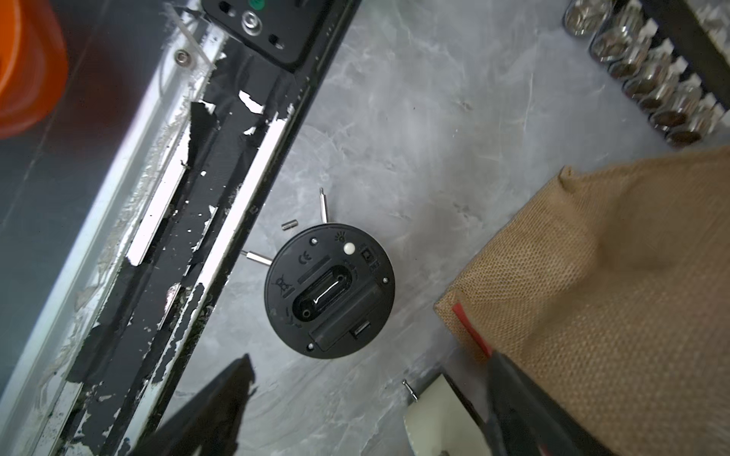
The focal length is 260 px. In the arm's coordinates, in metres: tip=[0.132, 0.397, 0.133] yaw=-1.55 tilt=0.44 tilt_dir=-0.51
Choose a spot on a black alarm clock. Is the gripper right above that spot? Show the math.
Black alarm clock: at (330, 291)
Where the gripper would land: (337, 296)
Offset right in the image ≈ -0.005 m
Offset up in the image ≈ 0.004 m
Image right, in the arm's axes = (cos(yaw), sin(yaw)) = (cos(-1.55), sin(-1.55)) = (0.021, -1.000)
Image up, in the arm's axes = (-sin(yaw), cos(yaw)) = (1.000, 0.021)
Move = offset right * image right + offset up * image up = -0.005 * (0.021, -1.000) + 0.004 * (1.000, 0.021) = (0.004, 0.005) m
New position = tip + move = (0.132, 0.397) + (0.004, 0.005) = (0.136, 0.402) m
Distance to move = sqrt(0.004^2 + 0.005^2) = 0.006 m
Lined up (within 0.02 m)? 0.006 < 0.02, so yes
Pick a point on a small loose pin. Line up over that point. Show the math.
Small loose pin: at (291, 224)
Where the gripper would land: (337, 296)
Offset right in the image ≈ -0.031 m
Offset up in the image ≈ 0.043 m
Image right, in the arm's axes = (cos(yaw), sin(yaw)) = (cos(-1.55), sin(-1.55)) = (0.021, -1.000)
Image up, in the arm's axes = (-sin(yaw), cos(yaw)) = (1.000, 0.021)
Move = offset right * image right + offset up * image up = -0.031 * (0.021, -1.000) + 0.043 * (1.000, 0.021) = (0.042, 0.032) m
New position = tip + move = (0.132, 0.397) + (0.042, 0.032) = (0.174, 0.429) m
Distance to move = sqrt(0.042^2 + 0.032^2) = 0.053 m
Already lined up (within 0.02 m)? 0.053 >= 0.02, so no
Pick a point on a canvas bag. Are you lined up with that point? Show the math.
Canvas bag: at (592, 276)
Where the gripper would land: (337, 296)
Offset right in the image ≈ 0.166 m
Offset up in the image ≈ 0.014 m
Image right, in the arm's axes = (cos(yaw), sin(yaw)) = (cos(-1.55), sin(-1.55)) = (0.021, -1.000)
Image up, in the arm's axes = (-sin(yaw), cos(yaw)) = (1.000, 0.021)
Move = offset right * image right + offset up * image up = 0.166 * (0.021, -1.000) + 0.014 * (1.000, 0.021) = (0.017, -0.166) m
New position = tip + move = (0.132, 0.397) + (0.017, -0.166) = (0.149, 0.231) m
Distance to move = sqrt(0.017^2 + (-0.166)^2) = 0.167 m
Lined up (within 0.02 m)? 0.167 >= 0.02, so no
